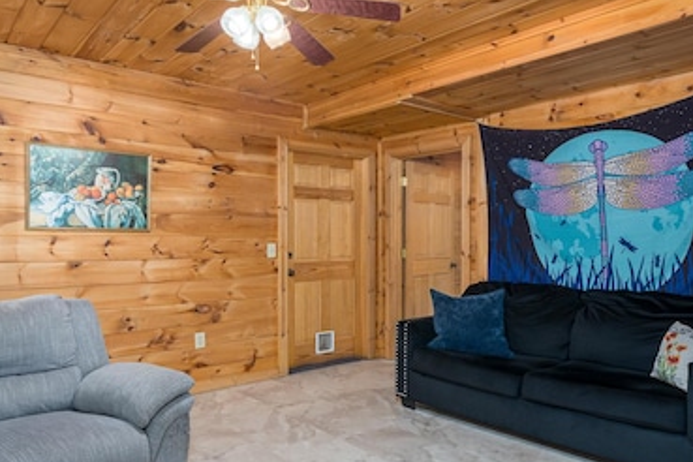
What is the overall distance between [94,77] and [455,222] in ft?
12.2

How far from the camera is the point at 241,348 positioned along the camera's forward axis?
4421 mm

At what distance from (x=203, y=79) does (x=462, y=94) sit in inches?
76.6

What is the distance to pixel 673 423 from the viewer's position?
2.41 m

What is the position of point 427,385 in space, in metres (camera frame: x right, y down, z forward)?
(0.55, 1.05, 3.55)

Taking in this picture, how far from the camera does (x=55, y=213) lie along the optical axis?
11.9 feet

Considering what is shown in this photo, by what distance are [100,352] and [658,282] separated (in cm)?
322

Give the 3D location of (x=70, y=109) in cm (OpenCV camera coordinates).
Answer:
(-183, -80, 371)

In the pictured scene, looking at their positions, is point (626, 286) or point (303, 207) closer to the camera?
point (626, 286)

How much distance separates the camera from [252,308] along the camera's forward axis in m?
4.51

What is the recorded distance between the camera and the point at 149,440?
2171mm

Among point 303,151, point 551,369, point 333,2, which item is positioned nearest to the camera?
point 333,2

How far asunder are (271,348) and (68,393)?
89.0 inches

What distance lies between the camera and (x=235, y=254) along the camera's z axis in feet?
14.5

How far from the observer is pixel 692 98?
10.2ft

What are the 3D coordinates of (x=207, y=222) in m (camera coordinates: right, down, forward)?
(-1.08, -0.06, 4.29)

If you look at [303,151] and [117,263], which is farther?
[303,151]

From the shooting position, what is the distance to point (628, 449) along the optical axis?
2.56 m

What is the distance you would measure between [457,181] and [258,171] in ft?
7.81

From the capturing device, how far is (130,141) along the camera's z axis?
3920mm

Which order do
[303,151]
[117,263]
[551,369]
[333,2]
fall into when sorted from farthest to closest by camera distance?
1. [303,151]
2. [117,263]
3. [551,369]
4. [333,2]

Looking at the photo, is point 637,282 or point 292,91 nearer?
point 637,282

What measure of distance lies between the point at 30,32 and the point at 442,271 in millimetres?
4073
